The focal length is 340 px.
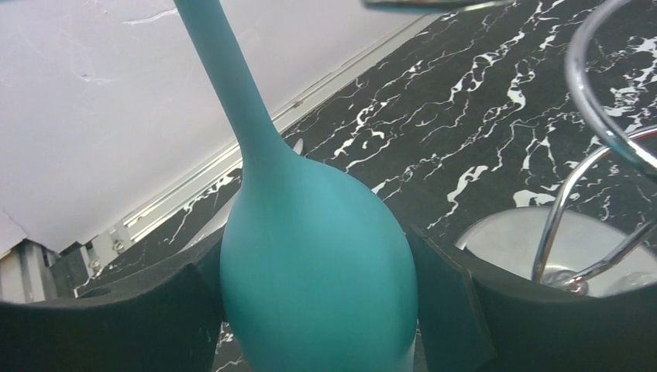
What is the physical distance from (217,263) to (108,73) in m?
0.345

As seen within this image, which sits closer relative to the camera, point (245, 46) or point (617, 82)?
point (617, 82)

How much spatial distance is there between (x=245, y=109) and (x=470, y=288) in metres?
0.067

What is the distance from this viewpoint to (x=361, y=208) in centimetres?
9.9

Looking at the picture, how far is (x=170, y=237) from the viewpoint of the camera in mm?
348

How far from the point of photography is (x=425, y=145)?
344 millimetres

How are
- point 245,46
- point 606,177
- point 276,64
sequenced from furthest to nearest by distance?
1. point 276,64
2. point 245,46
3. point 606,177

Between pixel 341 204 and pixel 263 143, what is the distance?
0.089 feet

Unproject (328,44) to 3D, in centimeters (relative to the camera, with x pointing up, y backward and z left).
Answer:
(22.1, -51.1, 0.0)

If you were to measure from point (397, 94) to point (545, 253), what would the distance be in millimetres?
237

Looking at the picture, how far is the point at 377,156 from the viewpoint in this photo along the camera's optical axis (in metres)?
0.349

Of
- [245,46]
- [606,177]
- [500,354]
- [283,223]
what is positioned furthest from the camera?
[245,46]

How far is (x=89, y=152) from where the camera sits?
0.377 metres

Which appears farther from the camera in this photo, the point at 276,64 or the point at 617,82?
the point at 276,64

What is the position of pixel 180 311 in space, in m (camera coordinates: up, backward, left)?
(-0.030, -0.082, 0.037)

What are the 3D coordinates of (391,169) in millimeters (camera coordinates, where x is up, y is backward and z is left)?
(20, -335, -62)

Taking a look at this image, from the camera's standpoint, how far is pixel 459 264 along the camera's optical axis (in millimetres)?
86

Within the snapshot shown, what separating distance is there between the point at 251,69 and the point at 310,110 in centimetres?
10.8

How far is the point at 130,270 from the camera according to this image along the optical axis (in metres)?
0.333

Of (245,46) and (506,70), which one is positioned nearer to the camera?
(506,70)

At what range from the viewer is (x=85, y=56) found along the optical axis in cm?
33.1

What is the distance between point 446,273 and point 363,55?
0.487 m

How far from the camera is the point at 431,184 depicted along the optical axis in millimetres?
313
